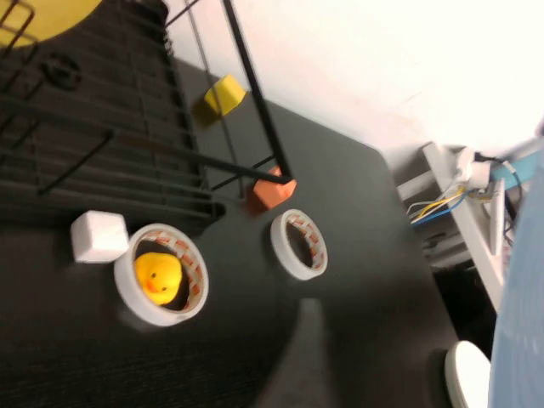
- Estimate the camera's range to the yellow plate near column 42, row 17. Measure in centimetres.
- Around 40.6 cm
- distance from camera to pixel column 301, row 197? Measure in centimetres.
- Around 78.3 cm
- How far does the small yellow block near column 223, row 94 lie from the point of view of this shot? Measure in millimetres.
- Around 710 mm
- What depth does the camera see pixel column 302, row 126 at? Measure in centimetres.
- Around 92.2 cm
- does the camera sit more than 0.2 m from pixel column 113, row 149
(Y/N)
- Y
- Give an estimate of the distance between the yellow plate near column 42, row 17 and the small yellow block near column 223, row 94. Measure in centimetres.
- Around 32.5 cm
